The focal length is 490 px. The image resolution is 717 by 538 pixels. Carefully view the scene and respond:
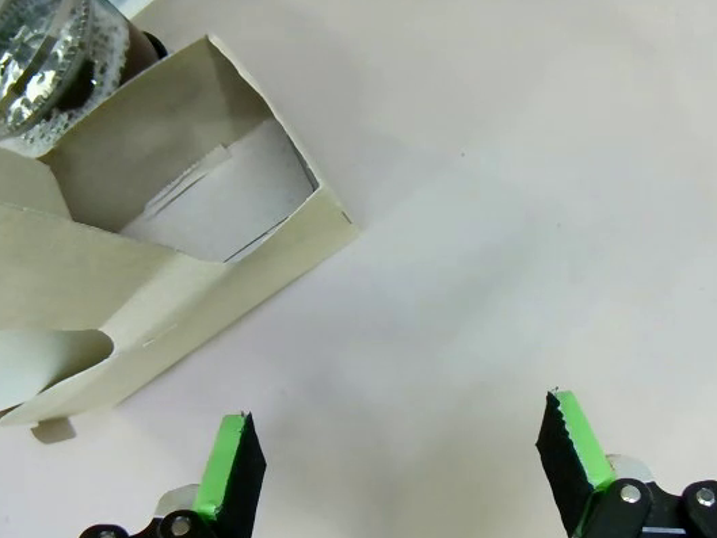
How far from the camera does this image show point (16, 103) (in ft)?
0.566

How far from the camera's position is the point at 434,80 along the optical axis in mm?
249

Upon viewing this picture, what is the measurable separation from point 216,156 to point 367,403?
0.157 metres

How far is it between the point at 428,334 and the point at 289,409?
8.1cm

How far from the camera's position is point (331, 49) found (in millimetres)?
261

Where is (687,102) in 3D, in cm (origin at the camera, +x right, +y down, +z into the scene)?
(18.5, -9.7, 22.4)

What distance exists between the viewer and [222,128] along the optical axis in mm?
249

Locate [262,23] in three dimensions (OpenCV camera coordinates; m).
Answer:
(-0.059, -0.149, 0.270)

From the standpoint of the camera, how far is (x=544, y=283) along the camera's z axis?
0.229 m

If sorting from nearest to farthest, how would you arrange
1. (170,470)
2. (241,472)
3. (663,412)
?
(241,472) → (663,412) → (170,470)

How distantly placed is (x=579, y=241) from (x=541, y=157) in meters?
0.047

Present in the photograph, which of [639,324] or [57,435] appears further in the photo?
[57,435]

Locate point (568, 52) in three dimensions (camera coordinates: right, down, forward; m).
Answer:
(0.116, -0.122, 0.239)

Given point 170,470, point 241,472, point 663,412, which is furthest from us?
point 170,470

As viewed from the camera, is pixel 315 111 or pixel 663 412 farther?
pixel 315 111

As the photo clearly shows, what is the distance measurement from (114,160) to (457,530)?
0.838ft

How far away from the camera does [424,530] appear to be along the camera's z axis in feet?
0.740

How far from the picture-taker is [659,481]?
0.206 metres

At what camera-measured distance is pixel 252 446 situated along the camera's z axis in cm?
12.7

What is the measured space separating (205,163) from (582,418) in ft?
0.756

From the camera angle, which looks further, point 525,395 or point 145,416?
point 145,416

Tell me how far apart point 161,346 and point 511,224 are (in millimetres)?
181

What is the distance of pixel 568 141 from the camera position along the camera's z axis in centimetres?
23.4
